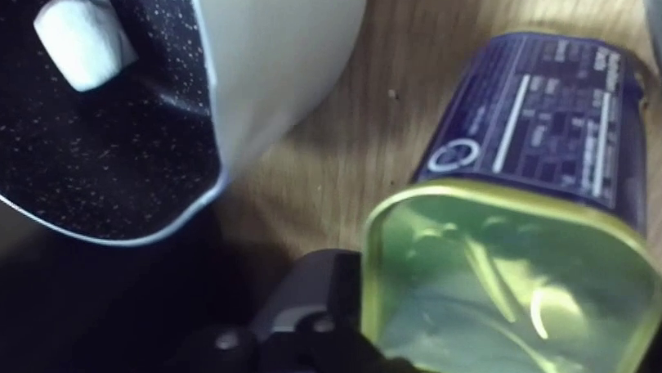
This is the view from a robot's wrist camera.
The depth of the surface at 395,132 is 213 millimeters.
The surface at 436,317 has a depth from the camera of 136 millimeters.
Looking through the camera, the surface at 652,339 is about 126 millimeters away.
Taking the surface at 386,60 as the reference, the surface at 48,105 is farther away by 47 millimeters.
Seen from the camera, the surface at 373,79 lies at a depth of 205 millimeters.
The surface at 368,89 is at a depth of 209 millimeters.
